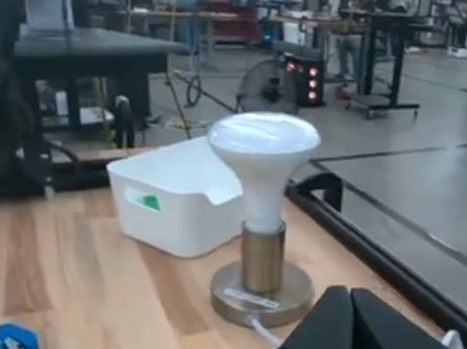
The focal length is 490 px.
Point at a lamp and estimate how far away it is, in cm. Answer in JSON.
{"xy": [264, 143], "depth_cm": 38.3}
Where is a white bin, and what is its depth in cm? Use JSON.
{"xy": [170, 200], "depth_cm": 50.5}
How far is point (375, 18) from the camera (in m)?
4.42
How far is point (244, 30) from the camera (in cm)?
504.3
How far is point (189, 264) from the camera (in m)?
0.53
